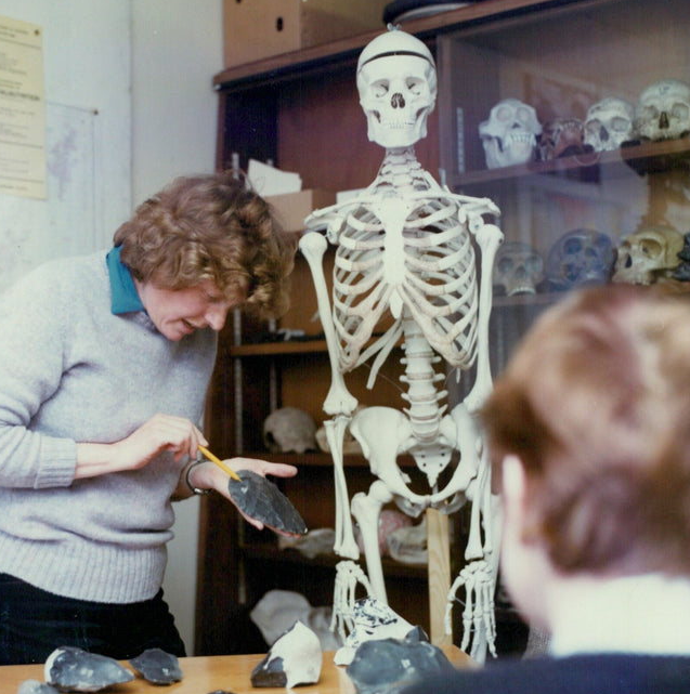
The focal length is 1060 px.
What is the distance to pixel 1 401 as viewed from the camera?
143 cm

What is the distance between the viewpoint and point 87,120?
2.13 m

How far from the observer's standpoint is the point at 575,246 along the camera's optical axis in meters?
2.11

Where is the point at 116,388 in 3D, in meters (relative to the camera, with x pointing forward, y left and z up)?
(1.51, 0.33, -0.06)

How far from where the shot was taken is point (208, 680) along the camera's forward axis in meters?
1.27

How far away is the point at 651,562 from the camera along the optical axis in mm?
691

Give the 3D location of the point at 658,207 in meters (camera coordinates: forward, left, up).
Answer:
(2.03, -0.60, 0.27)

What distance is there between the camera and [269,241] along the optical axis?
1565 mm

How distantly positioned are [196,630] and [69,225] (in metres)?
0.90

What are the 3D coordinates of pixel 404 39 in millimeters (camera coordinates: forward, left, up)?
(1640, -92, 476)

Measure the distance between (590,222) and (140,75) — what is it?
97 centimetres

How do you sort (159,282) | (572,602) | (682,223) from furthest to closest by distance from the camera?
(682,223) → (159,282) → (572,602)

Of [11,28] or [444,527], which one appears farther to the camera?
[11,28]

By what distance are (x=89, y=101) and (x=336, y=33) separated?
20.8 inches

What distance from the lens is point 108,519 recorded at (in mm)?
1529

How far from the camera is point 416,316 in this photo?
1.64 metres

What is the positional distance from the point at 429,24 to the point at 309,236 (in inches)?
21.5

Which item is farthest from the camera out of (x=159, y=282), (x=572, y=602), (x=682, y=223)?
(x=682, y=223)

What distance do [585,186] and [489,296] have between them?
1.64 ft

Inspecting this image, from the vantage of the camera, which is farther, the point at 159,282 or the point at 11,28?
the point at 11,28

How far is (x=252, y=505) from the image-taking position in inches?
56.2

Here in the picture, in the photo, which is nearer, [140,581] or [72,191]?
[140,581]

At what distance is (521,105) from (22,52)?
97cm
